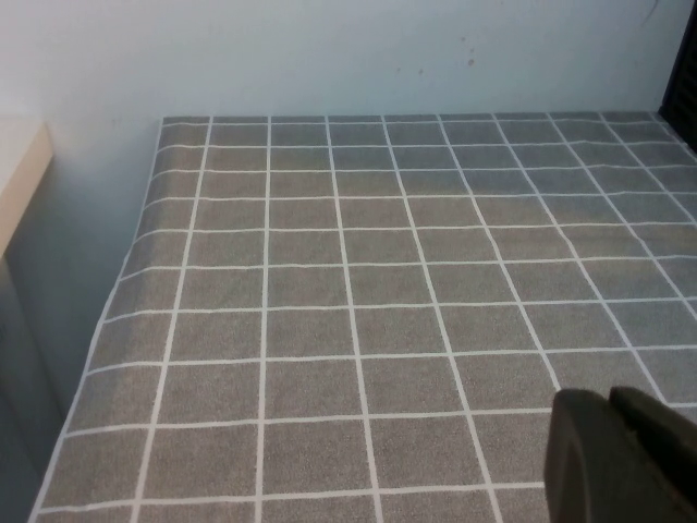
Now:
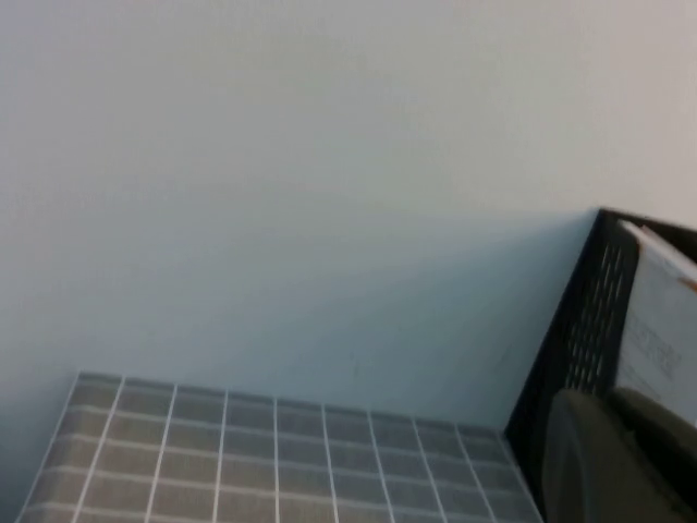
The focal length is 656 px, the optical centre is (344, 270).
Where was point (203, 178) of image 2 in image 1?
out of view
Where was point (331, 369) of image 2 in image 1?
[442, 68]
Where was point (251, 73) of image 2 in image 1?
out of view
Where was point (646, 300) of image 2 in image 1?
out of view
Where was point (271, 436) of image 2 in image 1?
[385, 148]
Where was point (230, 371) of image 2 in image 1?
[325, 90]
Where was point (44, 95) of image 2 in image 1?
out of view
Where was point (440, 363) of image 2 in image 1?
[575, 35]
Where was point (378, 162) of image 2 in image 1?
out of view
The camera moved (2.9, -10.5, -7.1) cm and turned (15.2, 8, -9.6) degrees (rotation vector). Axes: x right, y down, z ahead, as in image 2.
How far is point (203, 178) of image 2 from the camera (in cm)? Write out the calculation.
Match in image 1: out of view, so can't triangulate
Depth by eye ≈ 54.5 cm
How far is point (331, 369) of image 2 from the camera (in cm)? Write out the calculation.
Match in image 1: (442, 68)
Lens distortion: small
With the camera's turn undone = (442, 68) rotated by (-15.2, -8, 9.6) degrees = (364, 259)
Shift in y = 259 - 369 = -110 px
Pixels from centre = 259 - 270 = -11 px
Depth = (focal length * move down - pixels from centre * move ahead) / shift = (656 * (-10.5) - (-11) * (-7.1)) / (-110) = (-6888 - 78.1) / (-110) = -6966.1 / (-110) = 63.3 cm
